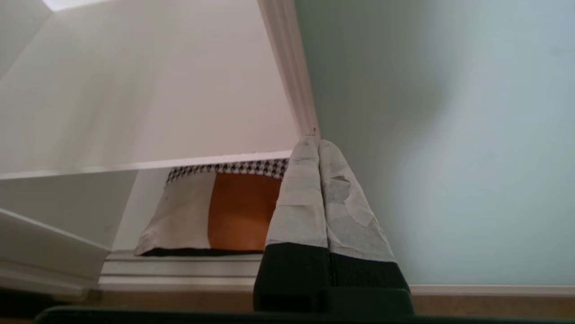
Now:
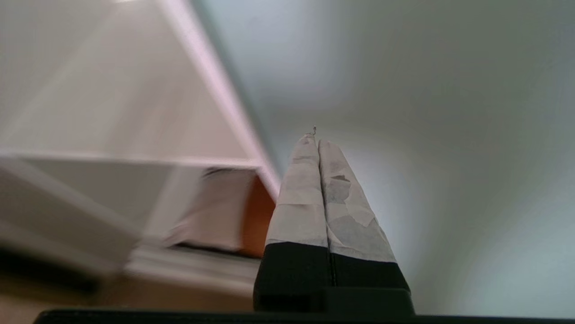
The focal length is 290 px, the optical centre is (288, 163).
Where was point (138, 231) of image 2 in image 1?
[107, 244]
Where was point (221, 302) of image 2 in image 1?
[201, 302]
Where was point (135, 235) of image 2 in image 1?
[105, 248]
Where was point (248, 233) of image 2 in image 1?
[214, 232]
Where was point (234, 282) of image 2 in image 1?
[212, 282]
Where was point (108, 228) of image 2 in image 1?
[74, 246]
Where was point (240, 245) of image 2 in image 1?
[208, 245]
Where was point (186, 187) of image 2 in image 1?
[152, 195]
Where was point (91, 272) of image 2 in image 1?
[61, 293]
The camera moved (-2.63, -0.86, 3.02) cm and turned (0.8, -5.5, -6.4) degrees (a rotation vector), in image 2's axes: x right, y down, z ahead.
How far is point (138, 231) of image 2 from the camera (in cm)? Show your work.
Match in image 1: (107, 244)
Lens distortion: small
Corrected for the turn = (107, 244) rotated by (-0.8, 5.5, 6.4) degrees = (135, 226)
Disparity in y = 226 - 231 = -5 px, too small to triangulate
Depth ≈ 89.2 cm
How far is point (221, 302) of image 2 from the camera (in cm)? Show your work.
Match in image 1: (201, 302)
Lens distortion: small
Corrected for the turn = (201, 302) rotated by (-0.8, 5.5, 6.4) degrees = (215, 294)
Disparity in y = 294 - 302 = -8 px, too small to triangulate
Depth ≈ 83.6 cm
